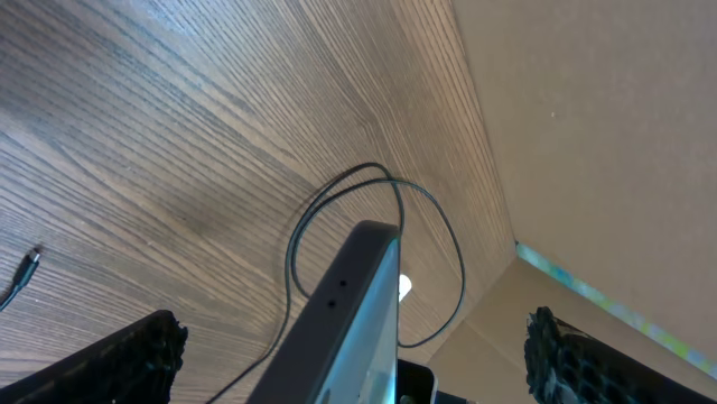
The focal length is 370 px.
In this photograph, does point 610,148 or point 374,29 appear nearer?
point 374,29

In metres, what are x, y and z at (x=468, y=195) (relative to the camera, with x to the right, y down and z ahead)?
(0.192, -0.012, 0.639)

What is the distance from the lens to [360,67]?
1.266ft

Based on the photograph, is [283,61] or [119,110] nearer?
[119,110]

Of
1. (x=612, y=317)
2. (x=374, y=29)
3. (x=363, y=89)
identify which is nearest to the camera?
(x=374, y=29)

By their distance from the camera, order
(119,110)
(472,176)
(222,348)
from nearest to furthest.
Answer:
(119,110)
(222,348)
(472,176)

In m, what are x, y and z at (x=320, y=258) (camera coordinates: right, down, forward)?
(-0.051, 0.074, 0.482)

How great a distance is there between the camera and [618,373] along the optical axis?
0.213 feet

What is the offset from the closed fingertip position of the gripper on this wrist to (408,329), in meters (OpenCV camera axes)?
(0.099, 0.222, 0.639)

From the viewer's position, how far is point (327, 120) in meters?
0.391

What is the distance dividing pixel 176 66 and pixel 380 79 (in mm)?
211

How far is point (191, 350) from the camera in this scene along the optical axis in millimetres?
418

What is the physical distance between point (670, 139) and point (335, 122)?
13.36 inches

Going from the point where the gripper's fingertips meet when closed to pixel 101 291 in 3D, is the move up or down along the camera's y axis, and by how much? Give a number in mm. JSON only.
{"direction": "down", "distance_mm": 46}

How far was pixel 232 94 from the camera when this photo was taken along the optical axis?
31.8cm

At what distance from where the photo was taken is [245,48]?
0.308 m

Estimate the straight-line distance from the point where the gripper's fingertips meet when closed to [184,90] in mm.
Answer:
273

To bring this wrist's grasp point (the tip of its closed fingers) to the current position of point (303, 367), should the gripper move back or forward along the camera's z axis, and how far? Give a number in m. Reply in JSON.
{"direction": "back", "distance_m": 0.046}

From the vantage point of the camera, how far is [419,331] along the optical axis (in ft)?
2.540

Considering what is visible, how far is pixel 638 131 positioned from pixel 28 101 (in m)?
0.532

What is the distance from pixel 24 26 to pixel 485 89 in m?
0.477

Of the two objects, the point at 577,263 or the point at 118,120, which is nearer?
the point at 118,120

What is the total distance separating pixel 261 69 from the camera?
32.4 centimetres

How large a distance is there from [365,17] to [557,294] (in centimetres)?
76.8

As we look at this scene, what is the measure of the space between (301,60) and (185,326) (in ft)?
1.009

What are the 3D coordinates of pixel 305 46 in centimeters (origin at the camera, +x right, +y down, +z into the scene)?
(-5.1, -14.5, 33.9)

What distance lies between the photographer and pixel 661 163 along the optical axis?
0.388m
